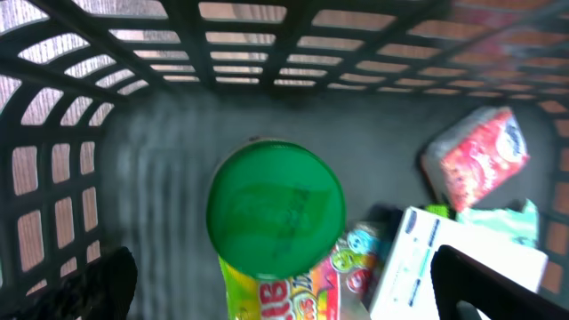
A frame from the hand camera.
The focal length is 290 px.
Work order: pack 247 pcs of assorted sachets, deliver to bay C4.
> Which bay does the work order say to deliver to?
Bay C4
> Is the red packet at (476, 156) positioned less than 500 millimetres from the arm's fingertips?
Yes.
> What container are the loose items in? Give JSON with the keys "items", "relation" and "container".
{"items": "loose items", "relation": "in", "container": "black plastic basket with slotted sides"}
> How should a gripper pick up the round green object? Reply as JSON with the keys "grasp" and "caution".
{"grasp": "close the fingers on opposite sides of its round edge", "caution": "grip gently and avoid snagging the packets beside it"}
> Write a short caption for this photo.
Looking down into a black slatted basket of small items
